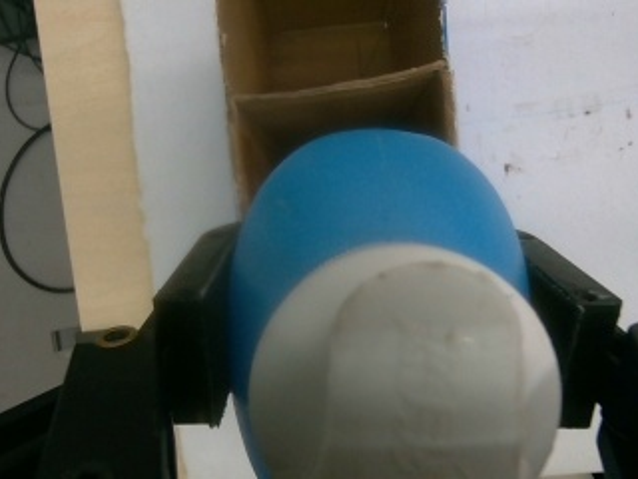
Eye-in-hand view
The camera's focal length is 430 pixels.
Prompt: Camera-to-divider at column 339, row 94 range (inches)?
Response: approximately 7.8 inches

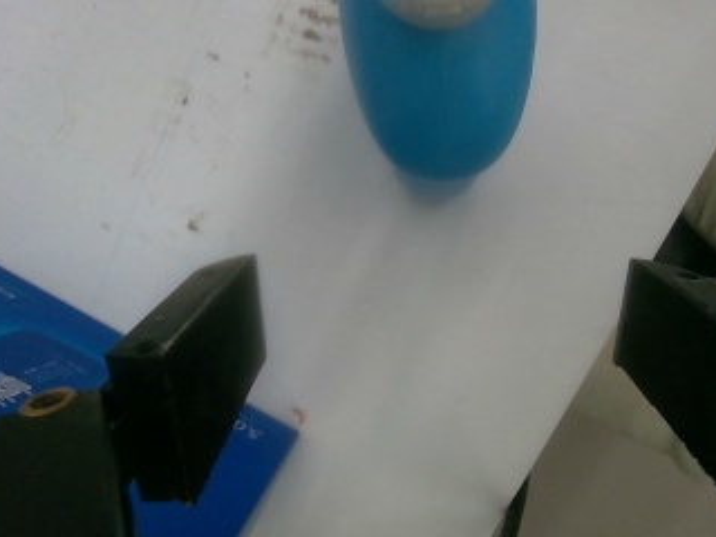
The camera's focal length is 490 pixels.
Prompt: Camera-to-sheet at column 477, row 336 range (inches)?
Response: approximately 11.5 inches

